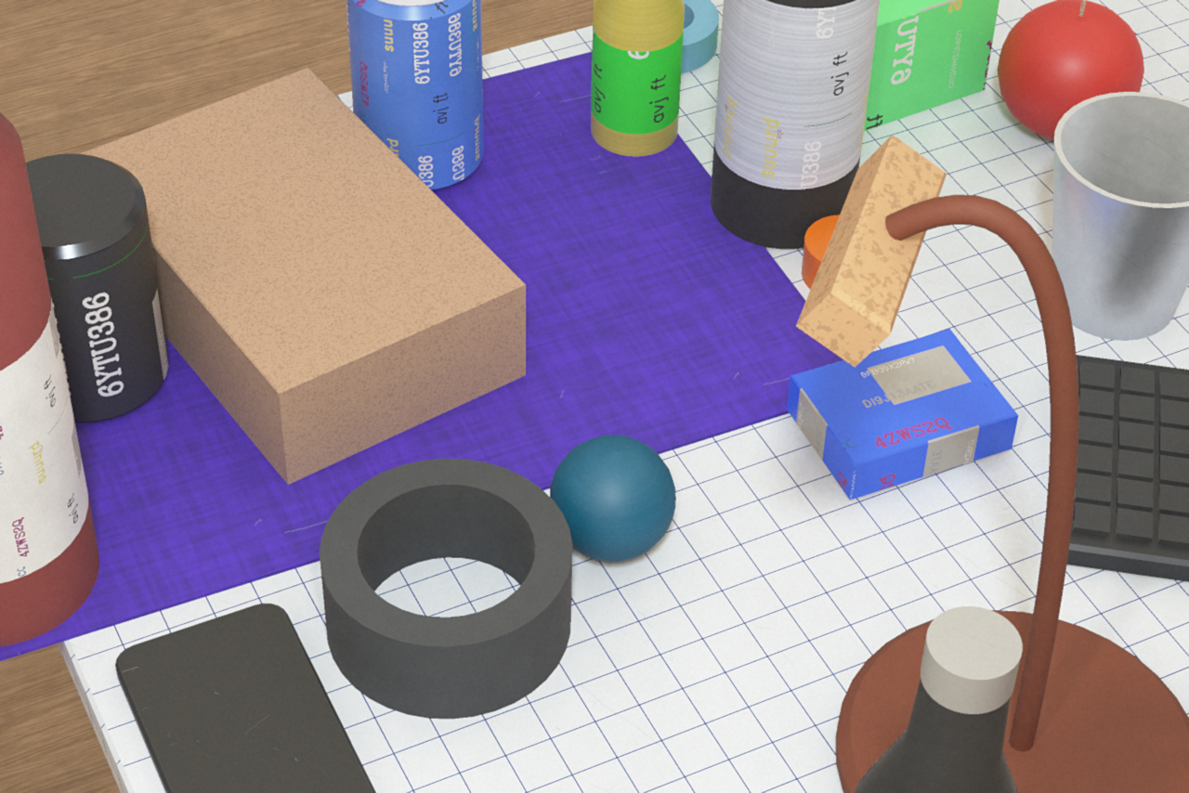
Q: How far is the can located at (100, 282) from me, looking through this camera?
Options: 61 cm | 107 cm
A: 107 cm
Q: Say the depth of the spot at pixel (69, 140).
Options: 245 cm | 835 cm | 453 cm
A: 245 cm
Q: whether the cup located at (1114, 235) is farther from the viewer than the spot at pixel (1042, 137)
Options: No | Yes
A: No
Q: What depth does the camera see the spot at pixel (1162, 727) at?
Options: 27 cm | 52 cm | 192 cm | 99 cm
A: 99 cm
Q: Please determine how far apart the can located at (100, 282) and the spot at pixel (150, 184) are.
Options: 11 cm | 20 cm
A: 11 cm
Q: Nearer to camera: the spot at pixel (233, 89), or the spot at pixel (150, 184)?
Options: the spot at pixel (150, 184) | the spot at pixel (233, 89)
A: the spot at pixel (150, 184)
